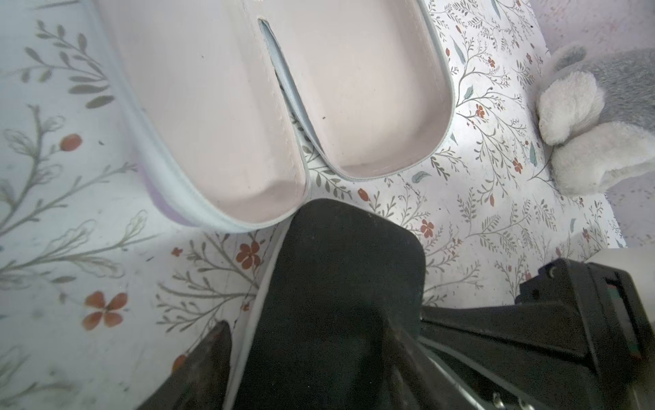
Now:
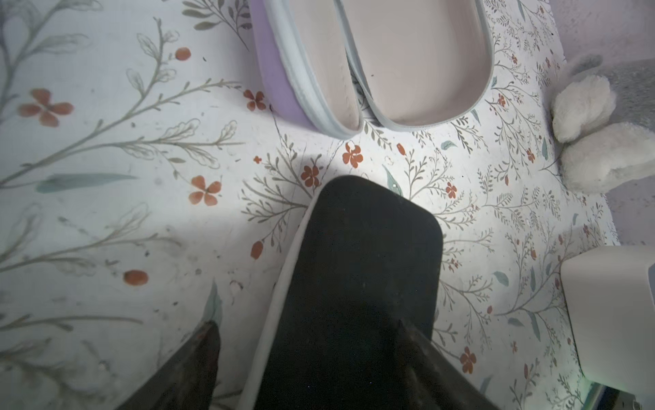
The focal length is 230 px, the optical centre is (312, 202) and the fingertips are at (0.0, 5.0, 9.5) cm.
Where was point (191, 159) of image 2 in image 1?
[84, 273]
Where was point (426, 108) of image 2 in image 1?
[388, 148]
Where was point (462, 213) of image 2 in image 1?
[442, 251]
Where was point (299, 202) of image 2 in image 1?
[235, 291]
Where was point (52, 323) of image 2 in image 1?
out of view
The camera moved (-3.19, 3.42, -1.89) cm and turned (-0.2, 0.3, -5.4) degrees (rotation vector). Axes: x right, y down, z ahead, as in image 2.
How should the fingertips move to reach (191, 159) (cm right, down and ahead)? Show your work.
Match in image 1: (84, 273)
Lens distortion: small
Without the rotation = (84, 273) rotated by (0.2, -0.3, 5.4) degrees = (76, 251)
Parallax in x = 76 - 191 = -115 px
Pixels from centre = 76 - 312 = -236 px
Depth = (focal length * move right - pixels from centre * move ahead) / parallax = (230 * (-3.19) - (-236) * (-1.89)) / (-115) = (-733.7 - 446.04) / (-115) = -1179.74 / (-115) = 10.3 cm
Right of the camera = (x - centre x) * depth / focal length = (191 - 312) * 10.3 / 230 = -5.4 cm
Down from the camera = (y - centre y) * depth / focal length = (159 - 202) * 10.3 / 230 = -1.9 cm
From the fingertips = (right, down, depth) - fingertips = (-5.4, -1.9, 10.3) - (0.0, 5.0, 9.5) = (-5.4, -6.9, 0.8) cm
Would the fingertips close on that exact spot? no
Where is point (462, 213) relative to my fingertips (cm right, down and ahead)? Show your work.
Match in image 1: (442, 251)
Lens distortion: small
Without the rotation = (442, 251) rotated by (0.2, -0.3, 5.4) degrees = (435, 262)
Parallax in y = 262 - 213 = 49 px
Pixels from centre = 262 - 202 = 60 px
Depth = (focal length * move down - pixels from centre * move ahead) / parallax = (230 * 3.42 - 60 * (-1.89)) / 49 = (786.6 - (-113.4)) / 49 = 900 / 49 = 18.4 cm
Right of the camera: about 12.2 cm
Down from the camera: about 0.8 cm
From the fingertips = (right, down, depth) - fingertips = (12.2, 0.8, 18.4) - (0.0, 5.0, 9.5) = (12.2, -4.2, 8.9) cm
Would the fingertips close on that exact spot? no
